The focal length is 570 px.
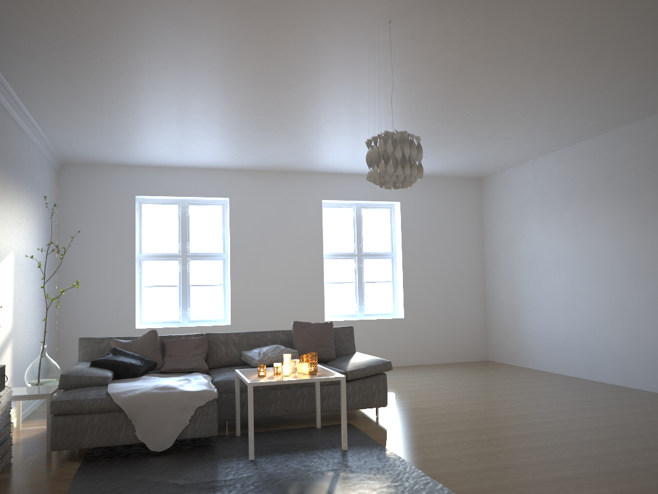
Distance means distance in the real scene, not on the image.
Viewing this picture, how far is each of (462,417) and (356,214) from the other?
13.7 ft

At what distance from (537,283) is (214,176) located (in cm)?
454

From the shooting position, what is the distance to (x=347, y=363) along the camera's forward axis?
5089 millimetres

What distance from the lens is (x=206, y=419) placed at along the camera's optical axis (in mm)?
4006

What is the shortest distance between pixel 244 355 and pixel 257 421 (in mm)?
604

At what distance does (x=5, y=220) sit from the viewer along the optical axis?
15.6 feet

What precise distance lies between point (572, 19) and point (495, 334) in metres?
5.62

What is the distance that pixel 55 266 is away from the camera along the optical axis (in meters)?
7.01

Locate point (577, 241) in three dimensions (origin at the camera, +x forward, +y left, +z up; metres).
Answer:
(6.81, -2.97, 0.17)

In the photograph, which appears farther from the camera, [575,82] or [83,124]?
[83,124]

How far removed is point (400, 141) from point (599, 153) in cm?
403

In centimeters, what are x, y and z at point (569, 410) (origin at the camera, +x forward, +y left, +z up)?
(500, -211, -136)

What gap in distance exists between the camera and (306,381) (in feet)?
12.7

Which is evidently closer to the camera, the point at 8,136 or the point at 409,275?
the point at 8,136

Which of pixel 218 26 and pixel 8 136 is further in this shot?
pixel 8 136

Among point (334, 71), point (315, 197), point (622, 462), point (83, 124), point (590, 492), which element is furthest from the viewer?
point (315, 197)

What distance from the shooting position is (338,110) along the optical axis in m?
5.36

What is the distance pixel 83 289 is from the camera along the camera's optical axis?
713 cm

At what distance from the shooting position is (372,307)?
333 inches

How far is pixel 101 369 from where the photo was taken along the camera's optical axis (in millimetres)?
4385

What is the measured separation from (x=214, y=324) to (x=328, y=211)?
2310 mm

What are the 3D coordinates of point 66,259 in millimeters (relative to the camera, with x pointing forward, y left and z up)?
(7102, 3272, -44)

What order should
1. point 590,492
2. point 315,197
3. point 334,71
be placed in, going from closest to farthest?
point 590,492 < point 334,71 < point 315,197
